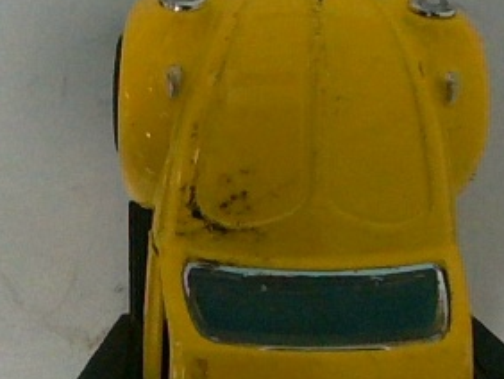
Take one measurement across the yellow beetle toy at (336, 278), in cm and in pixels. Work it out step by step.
Real size ≈ 3.6 cm
Opposite edges: (145, 278), (465, 278)
Size in pixels = 465 - 145 = 320 px
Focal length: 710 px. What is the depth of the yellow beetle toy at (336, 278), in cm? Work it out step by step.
Depth = focal length × real size / size in pixels = 710 × 3.6 / 320 = 8.0 cm
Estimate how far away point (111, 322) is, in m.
0.115
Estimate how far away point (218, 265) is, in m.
0.079
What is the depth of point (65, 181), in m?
0.111
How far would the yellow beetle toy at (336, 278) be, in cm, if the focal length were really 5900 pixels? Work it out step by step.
Depth = focal length × real size / size in pixels = 5900 × 3.6 / 320 = 66.4 cm
